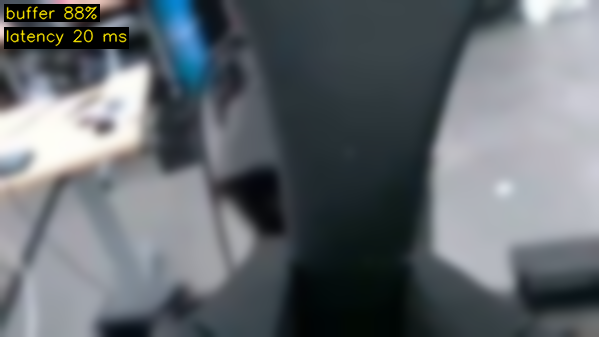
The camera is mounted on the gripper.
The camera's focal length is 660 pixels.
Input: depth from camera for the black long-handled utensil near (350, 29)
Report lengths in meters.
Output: 0.08 m
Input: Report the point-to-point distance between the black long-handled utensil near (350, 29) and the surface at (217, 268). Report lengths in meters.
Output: 2.59 m
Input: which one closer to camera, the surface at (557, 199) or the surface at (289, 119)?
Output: The surface at (289, 119)
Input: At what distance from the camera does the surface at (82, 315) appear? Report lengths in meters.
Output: 2.59 m
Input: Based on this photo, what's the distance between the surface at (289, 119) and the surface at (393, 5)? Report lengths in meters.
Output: 0.02 m
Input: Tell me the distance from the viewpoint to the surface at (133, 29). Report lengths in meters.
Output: 4.11 m
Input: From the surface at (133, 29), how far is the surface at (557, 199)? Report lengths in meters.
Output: 2.77 m
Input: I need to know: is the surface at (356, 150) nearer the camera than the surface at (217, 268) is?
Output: Yes
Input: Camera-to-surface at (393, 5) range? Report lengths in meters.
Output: 0.08 m
